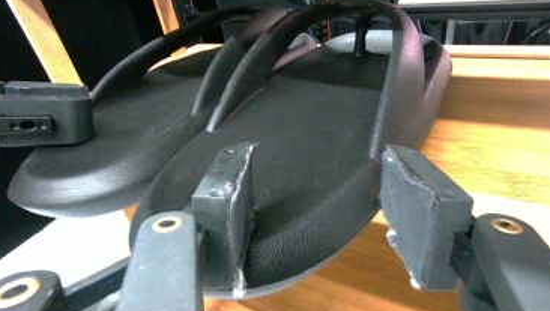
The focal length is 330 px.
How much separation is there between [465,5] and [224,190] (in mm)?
1048

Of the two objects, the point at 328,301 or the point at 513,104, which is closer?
the point at 513,104

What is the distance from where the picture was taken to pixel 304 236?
0.316 feet

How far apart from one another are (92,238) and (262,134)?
360 millimetres

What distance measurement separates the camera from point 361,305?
11.43 inches

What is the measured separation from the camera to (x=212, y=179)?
0.078 m

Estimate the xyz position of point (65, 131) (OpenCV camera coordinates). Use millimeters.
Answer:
(-108, -12, 172)

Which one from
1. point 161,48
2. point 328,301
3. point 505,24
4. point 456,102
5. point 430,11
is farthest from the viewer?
point 505,24

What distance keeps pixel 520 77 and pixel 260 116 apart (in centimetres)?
18.6

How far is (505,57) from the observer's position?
0.252m

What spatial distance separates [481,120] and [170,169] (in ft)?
0.570

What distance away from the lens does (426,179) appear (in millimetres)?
79

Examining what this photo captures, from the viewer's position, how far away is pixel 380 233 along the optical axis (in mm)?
354

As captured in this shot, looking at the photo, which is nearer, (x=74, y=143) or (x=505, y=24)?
(x=74, y=143)

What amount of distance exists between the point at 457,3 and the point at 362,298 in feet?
3.021

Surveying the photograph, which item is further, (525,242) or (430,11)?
(430,11)

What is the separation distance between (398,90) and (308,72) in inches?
3.81

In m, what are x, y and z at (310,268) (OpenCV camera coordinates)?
(0.010, 0.032, 0.093)

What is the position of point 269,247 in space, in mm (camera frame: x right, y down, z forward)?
(-1, 26, 93)

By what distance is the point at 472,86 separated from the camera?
0.725 ft

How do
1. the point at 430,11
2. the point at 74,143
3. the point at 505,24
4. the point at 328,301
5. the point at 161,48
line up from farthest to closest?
the point at 505,24, the point at 430,11, the point at 328,301, the point at 161,48, the point at 74,143

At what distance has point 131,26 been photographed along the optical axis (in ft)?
3.814

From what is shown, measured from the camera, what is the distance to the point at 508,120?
17.9 centimetres
